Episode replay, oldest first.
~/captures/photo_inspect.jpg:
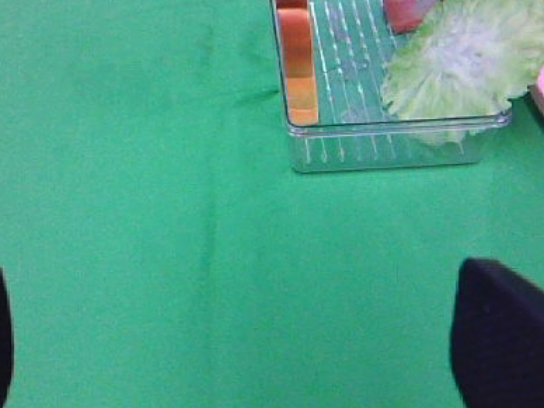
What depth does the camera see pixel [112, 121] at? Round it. Somewhere near 0.47 meters.
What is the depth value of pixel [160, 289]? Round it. About 0.40 meters from the camera.
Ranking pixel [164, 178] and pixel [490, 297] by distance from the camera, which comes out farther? Pixel [164, 178] is deeper.
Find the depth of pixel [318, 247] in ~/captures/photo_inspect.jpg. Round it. The depth is 0.41 meters.
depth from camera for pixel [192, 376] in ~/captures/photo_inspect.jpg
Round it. 0.37 meters, roughly.
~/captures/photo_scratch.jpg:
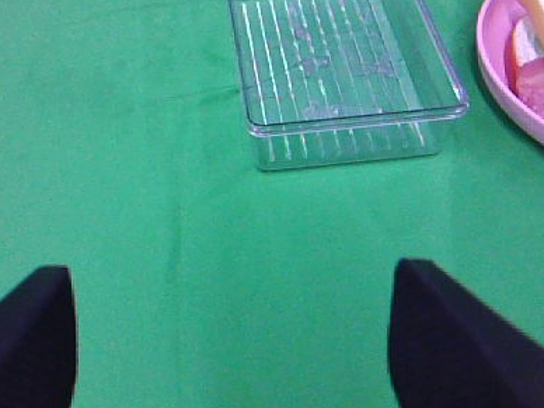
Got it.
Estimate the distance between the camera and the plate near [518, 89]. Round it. Looks like 0.47 meters.
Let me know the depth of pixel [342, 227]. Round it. Maybe 0.42 meters.
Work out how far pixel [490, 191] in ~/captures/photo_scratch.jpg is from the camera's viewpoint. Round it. 0.44 meters.
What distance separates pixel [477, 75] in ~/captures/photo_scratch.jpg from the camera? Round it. It's 0.50 meters away.
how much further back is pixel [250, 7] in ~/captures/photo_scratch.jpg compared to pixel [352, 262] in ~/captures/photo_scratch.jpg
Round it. by 0.13 meters
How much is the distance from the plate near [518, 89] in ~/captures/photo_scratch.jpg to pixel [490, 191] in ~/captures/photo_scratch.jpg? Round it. It comes to 0.08 meters.
